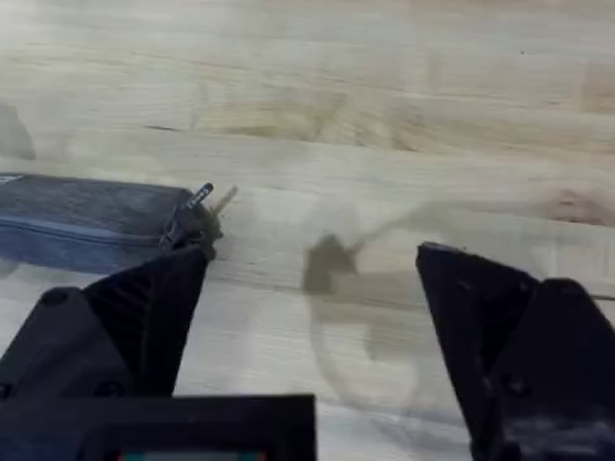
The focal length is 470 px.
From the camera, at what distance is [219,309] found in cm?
42.5

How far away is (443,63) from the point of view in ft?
1.32

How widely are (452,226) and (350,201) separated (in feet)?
0.29

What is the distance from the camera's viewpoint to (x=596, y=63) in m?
0.38

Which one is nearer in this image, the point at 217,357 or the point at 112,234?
the point at 112,234

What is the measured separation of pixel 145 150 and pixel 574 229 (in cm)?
38.3

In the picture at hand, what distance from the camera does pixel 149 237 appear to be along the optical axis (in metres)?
0.36

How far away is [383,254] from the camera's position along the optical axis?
40.4 centimetres

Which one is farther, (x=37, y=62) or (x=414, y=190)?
(x=37, y=62)

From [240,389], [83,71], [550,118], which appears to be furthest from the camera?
[83,71]

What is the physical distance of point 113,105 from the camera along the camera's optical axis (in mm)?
449

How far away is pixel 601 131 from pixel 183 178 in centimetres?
36.0

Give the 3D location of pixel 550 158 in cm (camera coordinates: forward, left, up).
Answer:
(38.6, -20.1, 6.0)

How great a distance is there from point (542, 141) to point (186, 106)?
31.5 centimetres

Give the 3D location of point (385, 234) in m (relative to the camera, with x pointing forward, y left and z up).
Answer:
(0.404, -0.067, -0.004)

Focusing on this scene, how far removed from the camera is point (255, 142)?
425 mm

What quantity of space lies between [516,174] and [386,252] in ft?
0.41

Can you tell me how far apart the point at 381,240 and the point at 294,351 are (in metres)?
0.12

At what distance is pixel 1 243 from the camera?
38.6 cm

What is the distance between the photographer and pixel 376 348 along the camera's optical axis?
0.40m

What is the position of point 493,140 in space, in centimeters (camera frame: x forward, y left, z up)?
(39.3, -15.7, 7.6)

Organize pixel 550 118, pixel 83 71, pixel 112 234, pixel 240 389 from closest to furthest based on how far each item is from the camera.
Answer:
pixel 112 234
pixel 550 118
pixel 240 389
pixel 83 71

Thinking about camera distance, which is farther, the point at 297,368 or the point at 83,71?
the point at 83,71
